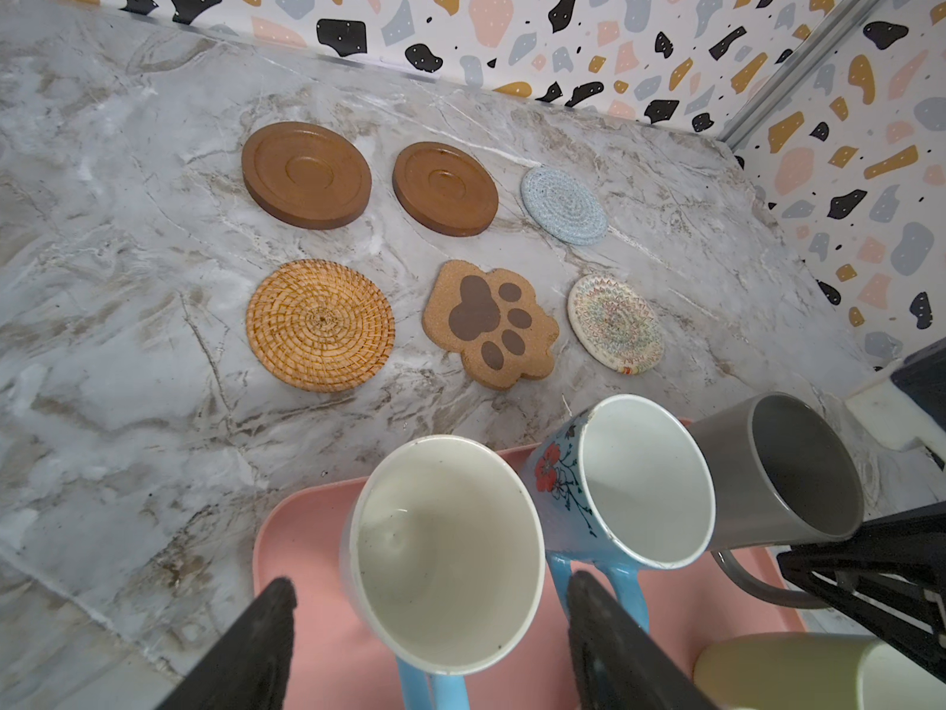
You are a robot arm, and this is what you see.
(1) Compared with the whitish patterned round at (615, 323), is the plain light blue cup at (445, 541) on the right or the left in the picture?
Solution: left
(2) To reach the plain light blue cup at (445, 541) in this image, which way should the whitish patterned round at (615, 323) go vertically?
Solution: down
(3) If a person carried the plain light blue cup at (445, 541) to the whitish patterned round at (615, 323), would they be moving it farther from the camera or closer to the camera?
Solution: farther
